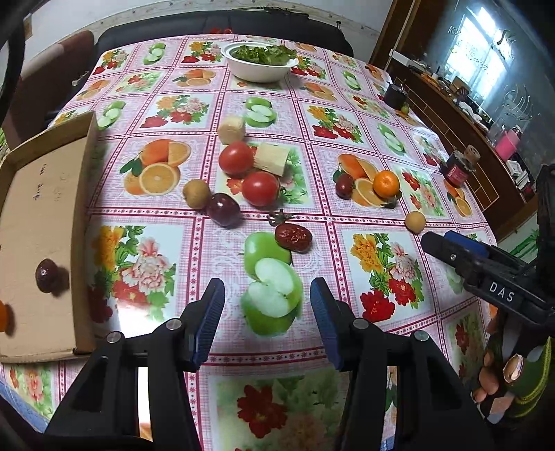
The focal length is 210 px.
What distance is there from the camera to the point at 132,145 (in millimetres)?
217

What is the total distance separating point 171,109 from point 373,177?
0.30 meters

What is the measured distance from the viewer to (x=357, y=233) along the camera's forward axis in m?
0.20

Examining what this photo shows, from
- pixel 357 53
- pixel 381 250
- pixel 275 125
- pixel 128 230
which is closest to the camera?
pixel 128 230

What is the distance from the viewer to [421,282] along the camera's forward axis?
18.5 cm

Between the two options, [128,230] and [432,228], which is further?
[432,228]

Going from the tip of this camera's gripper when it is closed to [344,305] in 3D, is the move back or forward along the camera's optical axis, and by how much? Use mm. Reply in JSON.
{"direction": "back", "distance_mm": 40}

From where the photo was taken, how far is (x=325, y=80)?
1.325 feet

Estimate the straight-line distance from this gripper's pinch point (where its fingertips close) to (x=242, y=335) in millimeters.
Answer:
48

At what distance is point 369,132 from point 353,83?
24.2 centimetres

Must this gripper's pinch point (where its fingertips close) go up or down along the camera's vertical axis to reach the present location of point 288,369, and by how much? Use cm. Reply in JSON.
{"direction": "down", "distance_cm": 6.9}

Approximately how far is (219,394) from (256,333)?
5.6 centimetres

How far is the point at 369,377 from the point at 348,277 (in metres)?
0.14

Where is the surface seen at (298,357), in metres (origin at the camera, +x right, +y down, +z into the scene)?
(0.024, 0.097, 0.137)

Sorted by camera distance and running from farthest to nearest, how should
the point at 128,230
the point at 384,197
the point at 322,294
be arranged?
1. the point at 384,197
2. the point at 128,230
3. the point at 322,294

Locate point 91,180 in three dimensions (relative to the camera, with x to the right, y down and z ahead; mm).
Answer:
(-203, -54, 181)

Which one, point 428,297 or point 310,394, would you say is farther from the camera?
point 428,297

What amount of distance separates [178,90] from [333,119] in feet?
0.88

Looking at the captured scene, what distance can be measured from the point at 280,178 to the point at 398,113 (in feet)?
1.42

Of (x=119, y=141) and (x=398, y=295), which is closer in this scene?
(x=398, y=295)

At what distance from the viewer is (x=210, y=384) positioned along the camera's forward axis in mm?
116

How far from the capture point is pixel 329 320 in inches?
3.26

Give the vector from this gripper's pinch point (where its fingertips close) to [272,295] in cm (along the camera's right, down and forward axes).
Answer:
(0.4, 1.8, 3.0)

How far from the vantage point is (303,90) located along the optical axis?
35.0cm

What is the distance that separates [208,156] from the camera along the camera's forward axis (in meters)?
0.22

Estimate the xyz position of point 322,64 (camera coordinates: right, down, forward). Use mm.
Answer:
(142, -422, 420)

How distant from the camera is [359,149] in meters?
0.28
